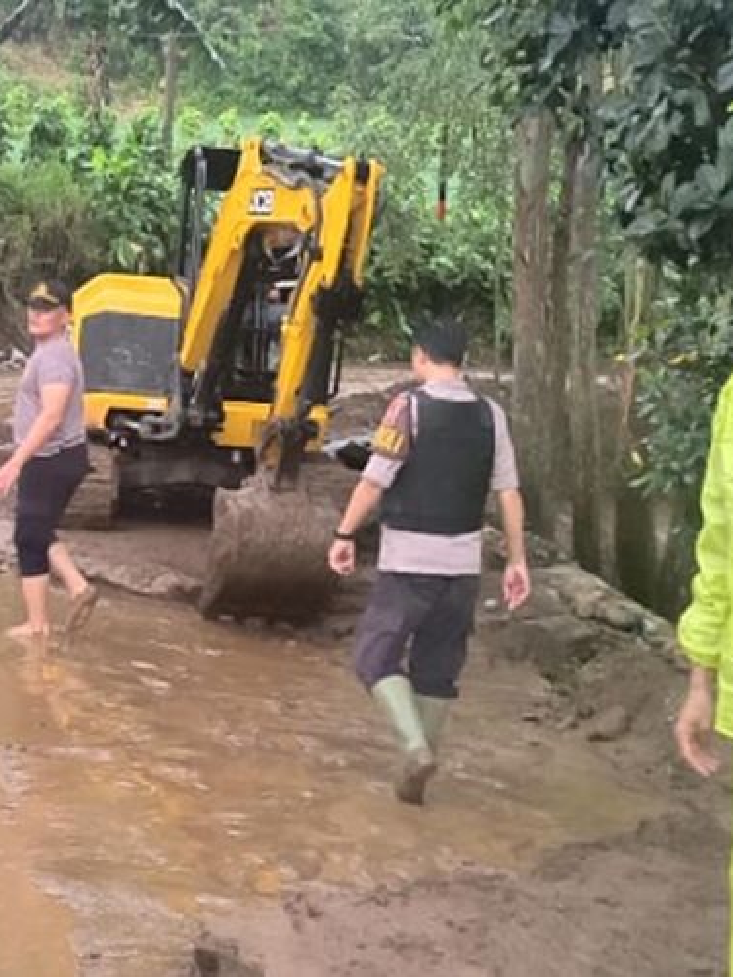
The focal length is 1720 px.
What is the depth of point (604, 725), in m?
8.297
